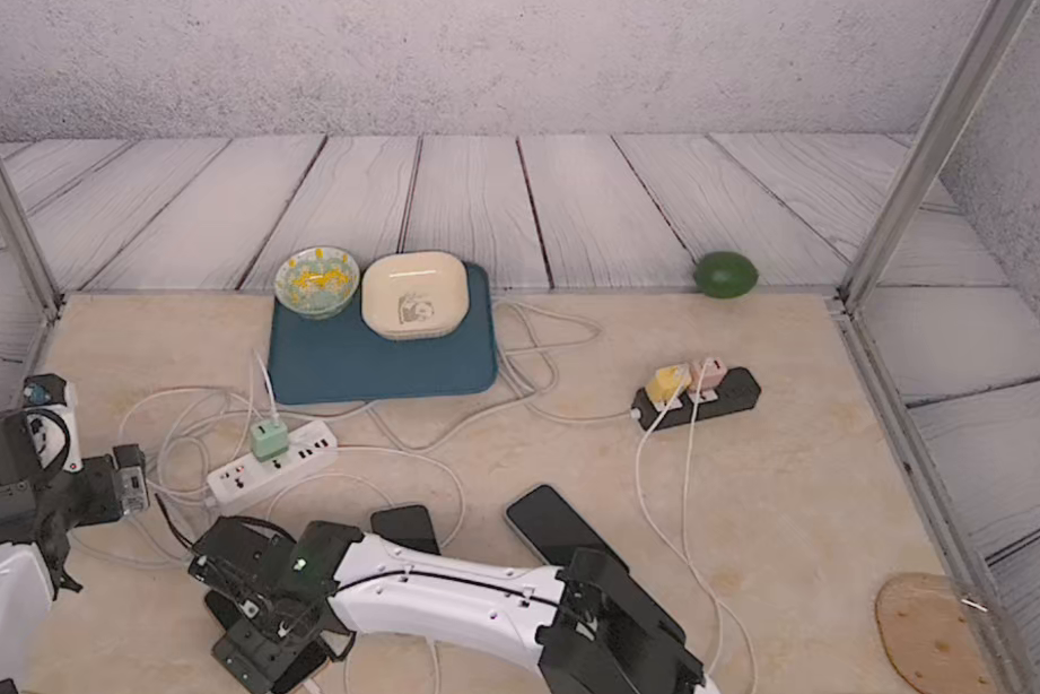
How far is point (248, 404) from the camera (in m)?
1.072
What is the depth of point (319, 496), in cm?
102.0
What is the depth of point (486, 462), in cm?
104.9
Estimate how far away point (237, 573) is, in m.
0.715
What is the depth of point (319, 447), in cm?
103.1
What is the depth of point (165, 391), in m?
1.107
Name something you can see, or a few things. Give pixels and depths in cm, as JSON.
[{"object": "cream square dish", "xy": [416, 294], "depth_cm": 119.4}, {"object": "black power strip", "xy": [734, 392], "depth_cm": 108.7}, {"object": "green round fruit", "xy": [722, 274], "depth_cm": 120.3}, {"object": "dark blue mat", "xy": [335, 357], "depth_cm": 114.3}, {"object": "small patterned bowl", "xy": [314, 282], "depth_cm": 121.2}, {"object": "yellow charger plug", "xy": [666, 383], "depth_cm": 103.4}]
